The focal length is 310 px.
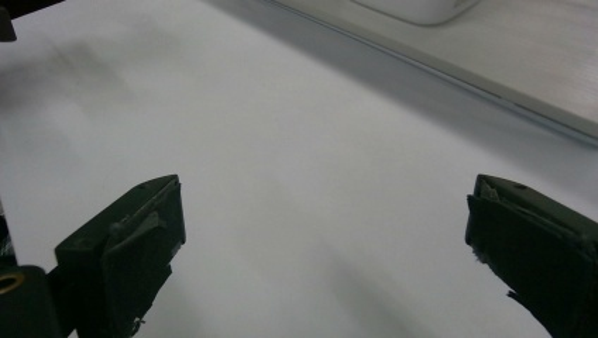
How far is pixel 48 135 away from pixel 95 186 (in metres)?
0.084

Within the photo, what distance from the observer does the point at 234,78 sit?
0.885 feet

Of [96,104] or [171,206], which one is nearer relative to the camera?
[171,206]

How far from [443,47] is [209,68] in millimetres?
200

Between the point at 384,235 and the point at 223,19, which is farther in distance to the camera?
the point at 223,19

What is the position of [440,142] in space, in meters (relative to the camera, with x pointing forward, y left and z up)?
(0.203, -0.094, 0.017)

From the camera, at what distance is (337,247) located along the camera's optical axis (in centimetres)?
16.9

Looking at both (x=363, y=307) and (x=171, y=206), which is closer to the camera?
(x=171, y=206)

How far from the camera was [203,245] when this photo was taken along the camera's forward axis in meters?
0.178

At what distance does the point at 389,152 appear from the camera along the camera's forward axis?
0.203 metres

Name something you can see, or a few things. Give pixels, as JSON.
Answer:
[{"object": "container", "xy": [415, 10]}]

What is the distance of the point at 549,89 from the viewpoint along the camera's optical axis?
198 mm

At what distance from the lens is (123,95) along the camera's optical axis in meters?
0.274

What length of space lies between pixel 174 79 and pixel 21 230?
0.160 meters

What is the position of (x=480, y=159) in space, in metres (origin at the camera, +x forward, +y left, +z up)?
(0.191, -0.114, 0.006)

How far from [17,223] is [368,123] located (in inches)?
9.76

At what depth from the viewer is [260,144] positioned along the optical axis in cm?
22.0

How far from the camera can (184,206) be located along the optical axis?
19.6 cm
